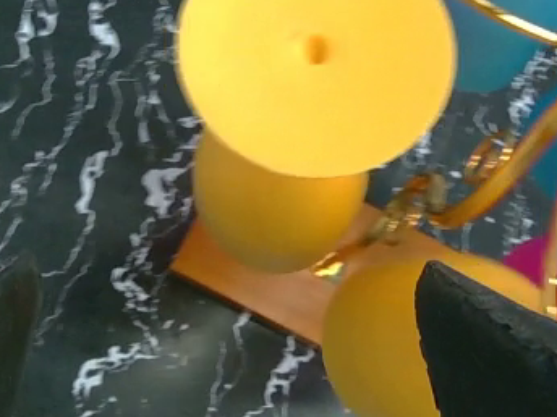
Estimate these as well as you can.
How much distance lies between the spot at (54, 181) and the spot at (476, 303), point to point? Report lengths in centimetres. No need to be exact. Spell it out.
Forty-one centimetres

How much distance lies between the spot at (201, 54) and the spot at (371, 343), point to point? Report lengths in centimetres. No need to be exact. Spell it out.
Fifteen centimetres

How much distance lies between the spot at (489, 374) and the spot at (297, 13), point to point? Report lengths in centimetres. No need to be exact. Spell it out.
Ten centimetres

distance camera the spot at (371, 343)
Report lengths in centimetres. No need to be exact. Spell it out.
Twenty-seven centimetres

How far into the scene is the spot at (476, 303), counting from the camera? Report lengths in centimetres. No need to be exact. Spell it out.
Twelve centimetres

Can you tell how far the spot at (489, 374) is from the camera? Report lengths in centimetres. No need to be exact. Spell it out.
Eleven centimetres

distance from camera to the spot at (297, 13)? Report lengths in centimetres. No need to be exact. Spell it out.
Seventeen centimetres

